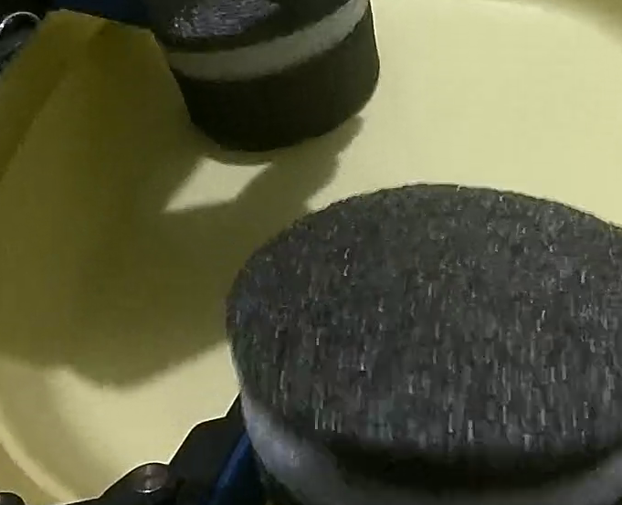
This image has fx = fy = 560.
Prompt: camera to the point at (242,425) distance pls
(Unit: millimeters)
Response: around 99 mm

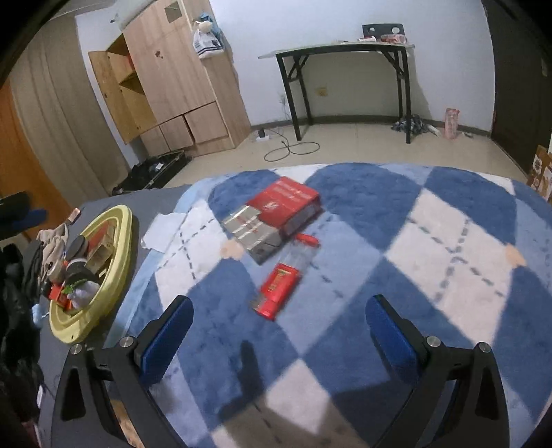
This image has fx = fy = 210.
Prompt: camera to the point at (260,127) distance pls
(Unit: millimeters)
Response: around 2074 mm

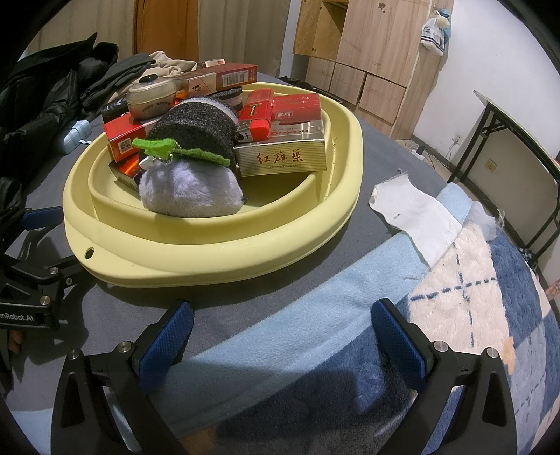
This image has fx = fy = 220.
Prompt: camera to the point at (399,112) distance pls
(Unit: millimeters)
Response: around 1271 mm

